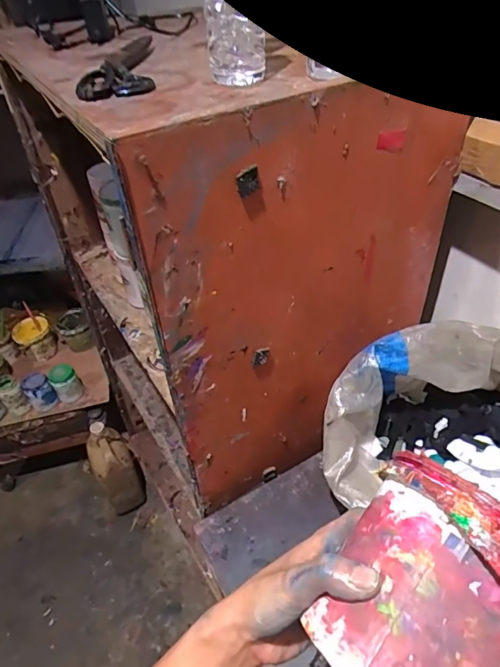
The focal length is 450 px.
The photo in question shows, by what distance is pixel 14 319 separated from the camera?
6.748 feet

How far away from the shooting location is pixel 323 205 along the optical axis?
0.567m

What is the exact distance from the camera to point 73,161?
3.577 ft

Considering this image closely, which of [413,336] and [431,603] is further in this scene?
[413,336]

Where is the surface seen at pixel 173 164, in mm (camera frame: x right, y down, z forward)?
(-73, -161, 431)

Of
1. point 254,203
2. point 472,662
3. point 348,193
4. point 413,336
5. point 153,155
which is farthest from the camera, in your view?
point 413,336

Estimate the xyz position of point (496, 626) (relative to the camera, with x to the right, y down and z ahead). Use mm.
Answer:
(128, 152, 235)

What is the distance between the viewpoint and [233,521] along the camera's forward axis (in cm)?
77.0

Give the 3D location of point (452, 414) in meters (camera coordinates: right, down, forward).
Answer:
(0.346, 0.139, 0.770)

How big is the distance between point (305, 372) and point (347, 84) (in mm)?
426

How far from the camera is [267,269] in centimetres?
57.3

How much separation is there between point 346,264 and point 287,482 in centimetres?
40.3

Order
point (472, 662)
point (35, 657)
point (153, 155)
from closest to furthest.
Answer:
point (472, 662) → point (153, 155) → point (35, 657)

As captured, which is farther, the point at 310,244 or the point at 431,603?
the point at 310,244

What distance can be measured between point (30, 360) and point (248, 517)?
1.302m

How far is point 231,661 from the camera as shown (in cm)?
30.8

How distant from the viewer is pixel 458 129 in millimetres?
632

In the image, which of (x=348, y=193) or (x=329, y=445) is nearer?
(x=348, y=193)

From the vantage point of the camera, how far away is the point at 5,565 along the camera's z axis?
62.49 inches

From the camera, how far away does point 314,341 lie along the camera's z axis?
0.721 metres

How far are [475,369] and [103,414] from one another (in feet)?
4.295

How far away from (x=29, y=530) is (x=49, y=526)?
7.9cm

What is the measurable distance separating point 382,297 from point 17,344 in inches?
54.66
